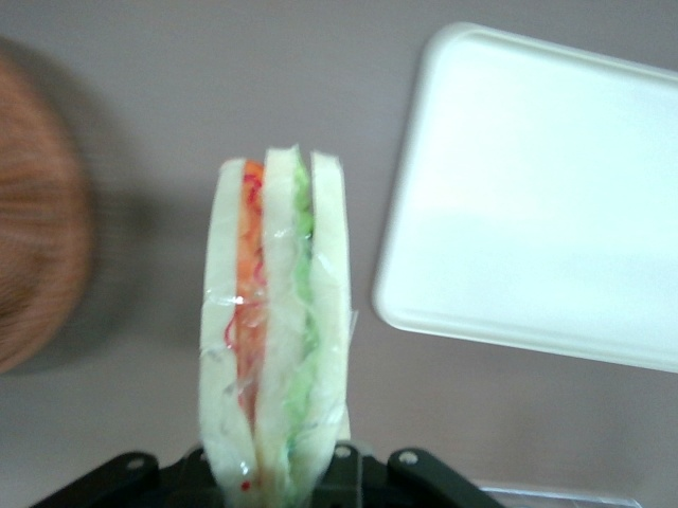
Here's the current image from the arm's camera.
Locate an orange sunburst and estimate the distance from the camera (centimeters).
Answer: I can't tell, because I don't see any orange sunburst.
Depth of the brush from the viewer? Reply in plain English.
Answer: I don't see any brush in this image.
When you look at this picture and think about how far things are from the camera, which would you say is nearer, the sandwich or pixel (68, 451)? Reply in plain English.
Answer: In the comparison between the sandwich and pixel (68, 451), the closer to the camera is the sandwich.
